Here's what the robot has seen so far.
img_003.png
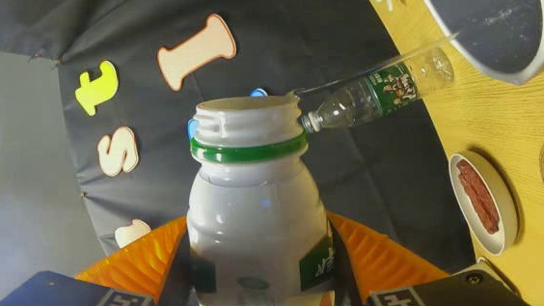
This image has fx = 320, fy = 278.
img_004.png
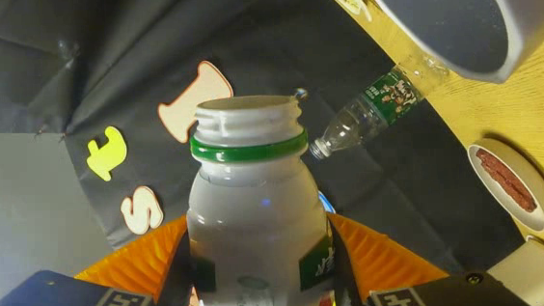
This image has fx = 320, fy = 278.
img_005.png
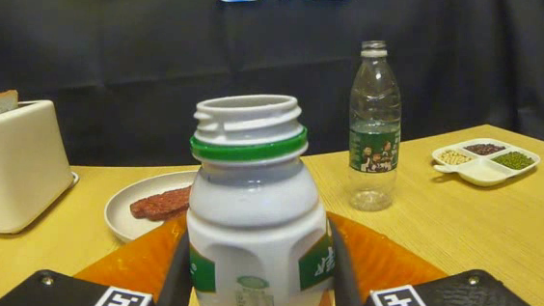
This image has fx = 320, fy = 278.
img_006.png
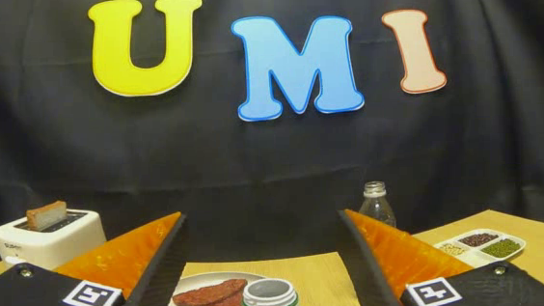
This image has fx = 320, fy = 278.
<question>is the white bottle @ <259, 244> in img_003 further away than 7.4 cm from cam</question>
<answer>yes</answer>
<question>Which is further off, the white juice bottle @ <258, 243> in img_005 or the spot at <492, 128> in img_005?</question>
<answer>the spot at <492, 128> in img_005</answer>
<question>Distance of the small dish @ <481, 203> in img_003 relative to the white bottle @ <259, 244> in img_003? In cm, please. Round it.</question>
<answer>around 39 cm</answer>
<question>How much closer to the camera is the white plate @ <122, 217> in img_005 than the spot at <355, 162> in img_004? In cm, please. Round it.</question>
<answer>42 cm</answer>
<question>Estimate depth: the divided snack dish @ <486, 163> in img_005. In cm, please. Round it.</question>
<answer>around 41 cm</answer>
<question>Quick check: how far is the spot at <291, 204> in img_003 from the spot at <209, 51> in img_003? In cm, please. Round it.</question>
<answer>around 89 cm</answer>
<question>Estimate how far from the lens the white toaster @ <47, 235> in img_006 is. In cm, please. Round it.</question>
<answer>around 34 cm</answer>
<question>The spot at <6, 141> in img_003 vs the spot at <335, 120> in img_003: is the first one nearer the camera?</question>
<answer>no</answer>
